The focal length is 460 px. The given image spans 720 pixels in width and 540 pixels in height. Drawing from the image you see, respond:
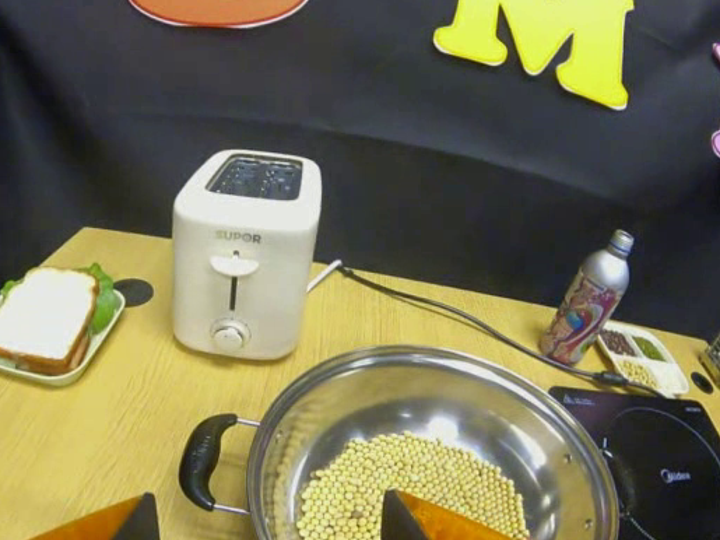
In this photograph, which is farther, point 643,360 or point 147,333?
point 643,360

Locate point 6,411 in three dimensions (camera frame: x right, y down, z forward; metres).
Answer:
(-0.277, 0.123, 0.254)

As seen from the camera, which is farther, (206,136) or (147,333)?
(206,136)

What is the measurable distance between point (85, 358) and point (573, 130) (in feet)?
2.433

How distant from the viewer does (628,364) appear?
49.2 centimetres

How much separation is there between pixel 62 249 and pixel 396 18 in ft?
1.870

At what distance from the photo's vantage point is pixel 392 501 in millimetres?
134

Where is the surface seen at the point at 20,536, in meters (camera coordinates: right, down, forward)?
(-0.210, 0.190, 0.173)

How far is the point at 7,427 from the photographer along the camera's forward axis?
24.3 cm

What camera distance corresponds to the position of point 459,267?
0.715 m

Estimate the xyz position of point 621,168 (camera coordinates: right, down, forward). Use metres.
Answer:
(0.459, -0.208, 0.665)

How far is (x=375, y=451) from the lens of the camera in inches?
12.55

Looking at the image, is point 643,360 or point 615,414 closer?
point 615,414

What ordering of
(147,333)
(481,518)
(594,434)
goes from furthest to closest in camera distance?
(147,333), (594,434), (481,518)

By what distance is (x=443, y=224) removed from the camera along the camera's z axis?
0.679m

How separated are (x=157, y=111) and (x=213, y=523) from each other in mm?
562

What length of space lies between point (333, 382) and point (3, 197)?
0.592 m

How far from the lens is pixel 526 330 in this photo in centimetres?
55.2

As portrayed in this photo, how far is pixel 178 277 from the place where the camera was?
0.341 metres

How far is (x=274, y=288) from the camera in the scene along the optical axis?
1.147ft

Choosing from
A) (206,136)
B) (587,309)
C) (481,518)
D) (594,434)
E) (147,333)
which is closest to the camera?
(481,518)

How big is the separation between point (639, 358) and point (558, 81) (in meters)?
0.469

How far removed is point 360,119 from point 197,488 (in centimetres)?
54.9
